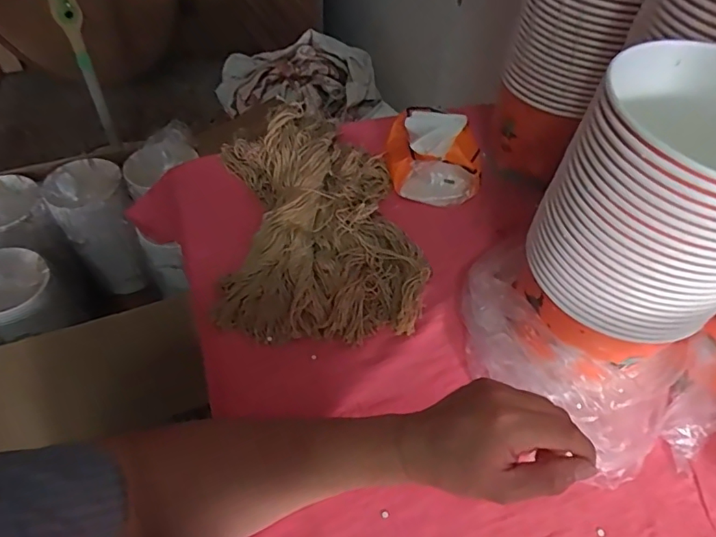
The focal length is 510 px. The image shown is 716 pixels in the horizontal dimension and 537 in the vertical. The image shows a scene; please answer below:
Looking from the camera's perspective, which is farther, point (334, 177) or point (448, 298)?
point (334, 177)

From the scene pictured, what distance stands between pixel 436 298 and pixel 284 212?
8.10 inches

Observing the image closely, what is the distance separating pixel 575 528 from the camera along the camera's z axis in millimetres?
445

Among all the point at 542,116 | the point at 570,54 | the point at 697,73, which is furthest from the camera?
the point at 542,116

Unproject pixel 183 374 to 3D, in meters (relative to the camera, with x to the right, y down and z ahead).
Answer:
(-0.318, 0.193, 0.927)

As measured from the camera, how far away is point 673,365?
1.476ft

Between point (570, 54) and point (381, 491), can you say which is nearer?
point (381, 491)

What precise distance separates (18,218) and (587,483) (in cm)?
113.6

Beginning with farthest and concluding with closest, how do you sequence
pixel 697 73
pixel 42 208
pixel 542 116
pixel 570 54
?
pixel 42 208 → pixel 542 116 → pixel 570 54 → pixel 697 73

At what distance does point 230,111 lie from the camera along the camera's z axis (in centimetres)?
131.6

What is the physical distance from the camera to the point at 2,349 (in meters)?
0.872

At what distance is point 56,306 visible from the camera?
40.35 inches

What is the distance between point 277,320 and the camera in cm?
54.5

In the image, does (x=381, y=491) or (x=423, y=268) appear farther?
(x=423, y=268)

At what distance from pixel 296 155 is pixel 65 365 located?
1.930 ft

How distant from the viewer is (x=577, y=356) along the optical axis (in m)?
0.464

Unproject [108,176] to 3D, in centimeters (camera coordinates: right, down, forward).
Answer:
(-57.6, -21.2, 117.3)

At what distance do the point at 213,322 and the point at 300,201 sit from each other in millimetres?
170

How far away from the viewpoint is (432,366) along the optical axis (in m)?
0.536

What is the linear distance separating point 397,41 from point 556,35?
0.734m

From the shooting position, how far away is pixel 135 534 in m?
0.390

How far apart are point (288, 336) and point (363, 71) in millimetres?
917

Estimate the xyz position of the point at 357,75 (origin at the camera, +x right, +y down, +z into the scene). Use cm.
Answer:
(-0.1, -46.5, 122.1)
